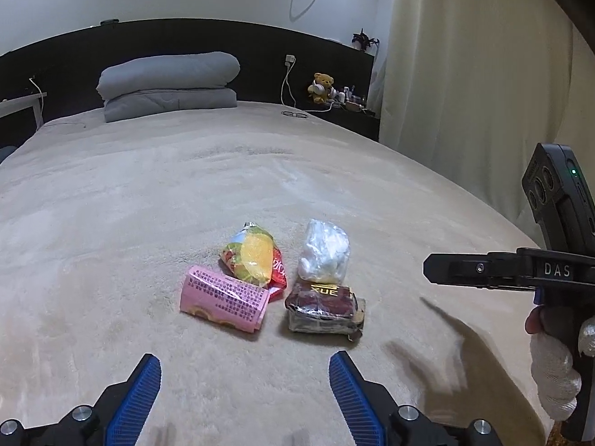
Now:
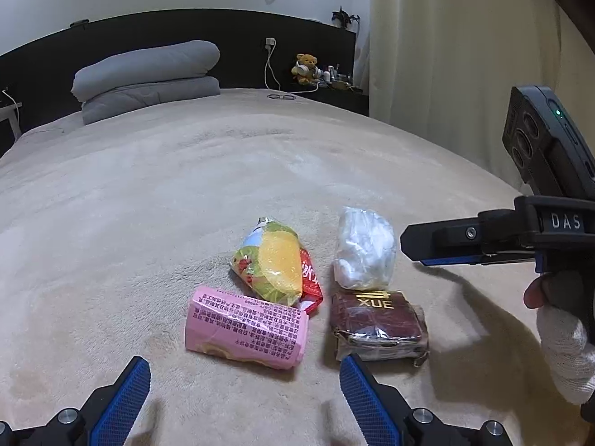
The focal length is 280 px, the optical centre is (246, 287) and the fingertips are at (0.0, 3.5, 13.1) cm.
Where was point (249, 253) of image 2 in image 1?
[234, 247]
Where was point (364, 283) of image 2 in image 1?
[318, 276]
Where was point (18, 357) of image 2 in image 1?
[49, 306]
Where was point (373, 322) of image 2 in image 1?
[317, 302]
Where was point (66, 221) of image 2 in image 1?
[93, 210]
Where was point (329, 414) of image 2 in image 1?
[279, 368]
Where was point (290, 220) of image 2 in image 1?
[271, 227]
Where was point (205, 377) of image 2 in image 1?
[191, 331]
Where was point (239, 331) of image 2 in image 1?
[218, 297]
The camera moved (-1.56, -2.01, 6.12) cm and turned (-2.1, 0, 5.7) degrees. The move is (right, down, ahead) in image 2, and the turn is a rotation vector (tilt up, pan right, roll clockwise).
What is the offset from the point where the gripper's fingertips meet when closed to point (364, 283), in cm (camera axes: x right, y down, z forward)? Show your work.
Match in image 1: (318, 276)
Lens distortion: too large to triangulate
Depth by eye ≈ 16.1 cm
Right of the camera ≈ 7.2 cm
Down from the camera ≈ -0.2 cm
From the fingertips = (right, down, depth) − fingertips = (7.2, -0.2, 16.1) − (0.0, 3.5, 13.1) = (7.2, -3.7, 3.0) cm
Between the fingers? no
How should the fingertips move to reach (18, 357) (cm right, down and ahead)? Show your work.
Match in image 1: (49, 306)
Lens distortion: too large to triangulate
Depth by eye ≈ 13.4 cm
Right of the camera ≈ -15.0 cm
Down from the camera ≈ 4.6 cm
From the fingertips = (right, down, depth) − fingertips = (-15.0, 4.6, 13.4) − (0.0, 3.5, 13.1) = (-15.0, 1.1, 0.3) cm
Between the fingers? no
